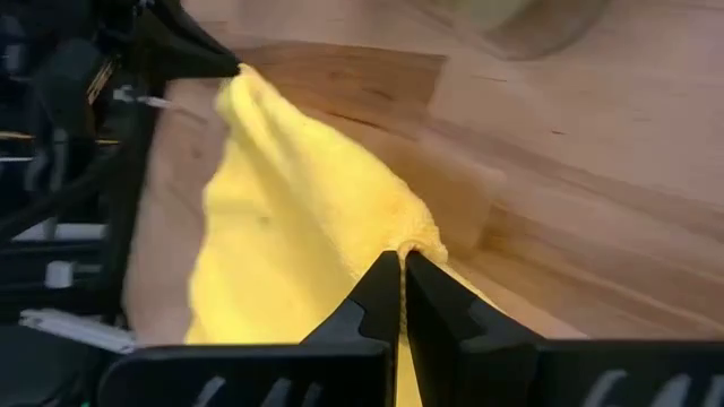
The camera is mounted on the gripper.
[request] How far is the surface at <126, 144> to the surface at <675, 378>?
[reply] A string stretched from the surface at <126, 144> to the surface at <675, 378> would measure 59.6 cm.
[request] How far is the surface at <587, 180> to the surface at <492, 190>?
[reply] A string stretched from the surface at <587, 180> to the surface at <492, 190> would measure 3.6 cm.
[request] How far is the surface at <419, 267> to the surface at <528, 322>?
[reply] A string stretched from the surface at <419, 267> to the surface at <528, 322> would measure 7.5 cm.
